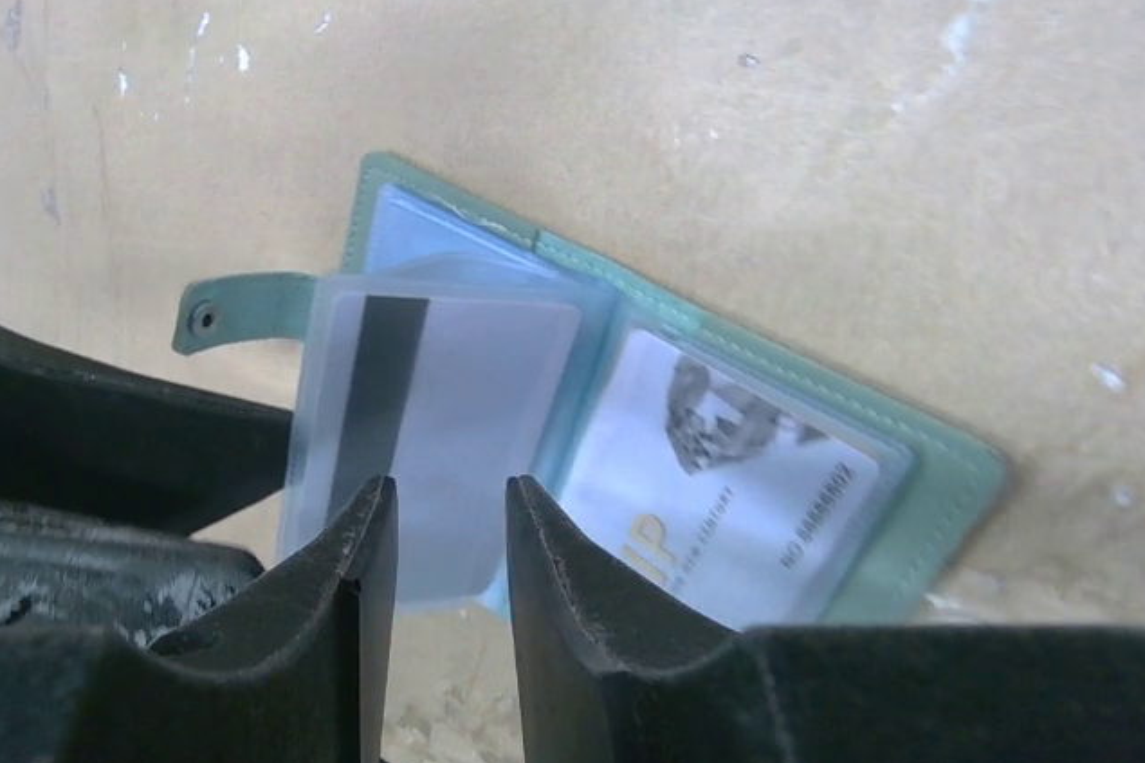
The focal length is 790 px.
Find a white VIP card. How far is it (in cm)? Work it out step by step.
Position in the image: (722, 487)
Opposite edges: (588, 422), (849, 560)
Apparent size = √((849 - 588)² + (560 - 422)²) = 295 px
Physical size ≈ 5.9 cm
Distance = focal length · physical size / apparent size = 790 · 5.9 / 295 = 15.8 cm
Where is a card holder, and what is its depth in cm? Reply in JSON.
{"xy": [790, 496], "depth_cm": 15.6}
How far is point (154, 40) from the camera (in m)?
0.258
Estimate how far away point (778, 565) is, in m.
0.160
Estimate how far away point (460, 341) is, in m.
0.155
